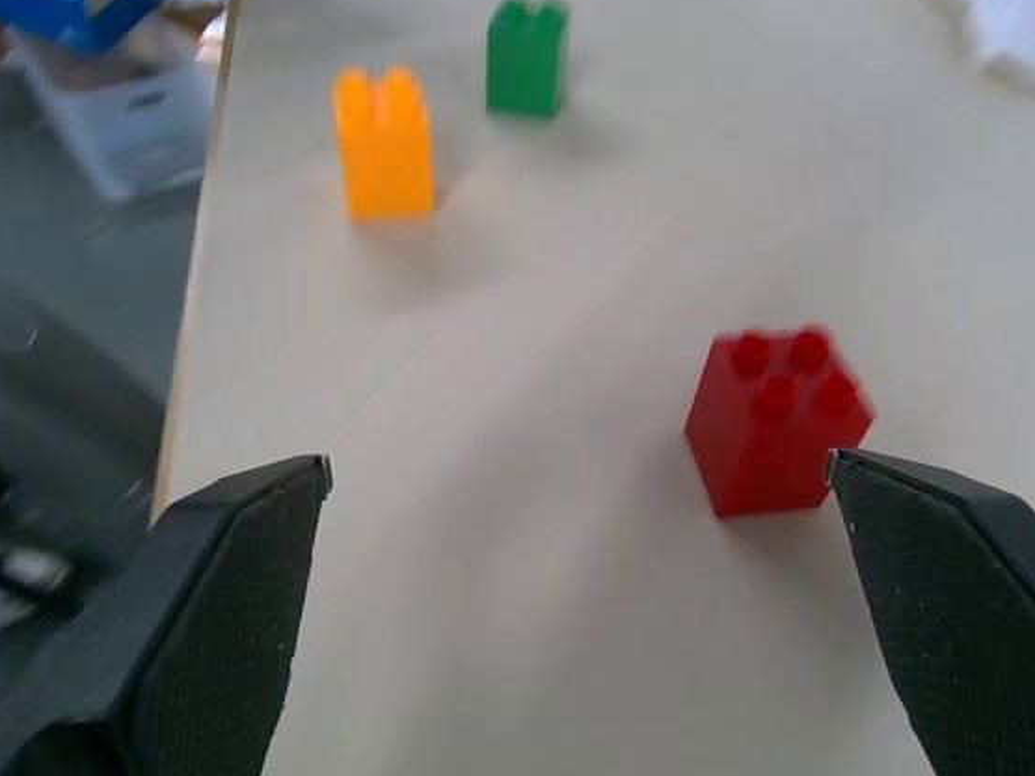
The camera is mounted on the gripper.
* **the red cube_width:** 4.9 centimetres.
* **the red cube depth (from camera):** 16.8 centimetres.
